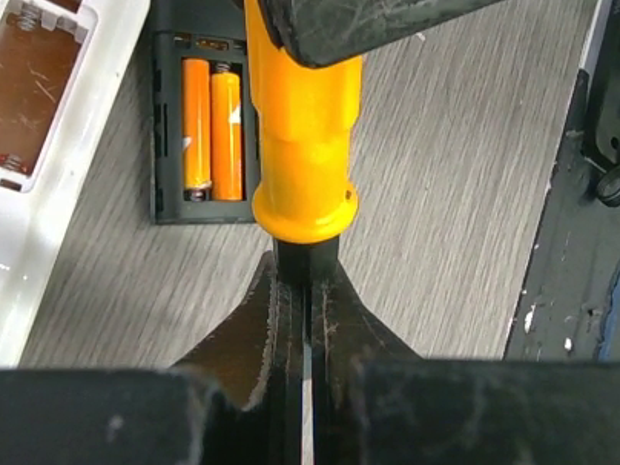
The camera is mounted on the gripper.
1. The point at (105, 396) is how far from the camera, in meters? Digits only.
0.034
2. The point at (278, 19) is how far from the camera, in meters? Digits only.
0.070
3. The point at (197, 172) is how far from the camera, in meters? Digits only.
0.192
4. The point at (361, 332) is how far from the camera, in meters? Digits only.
0.096
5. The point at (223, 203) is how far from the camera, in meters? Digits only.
0.196
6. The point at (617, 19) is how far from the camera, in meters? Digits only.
0.307
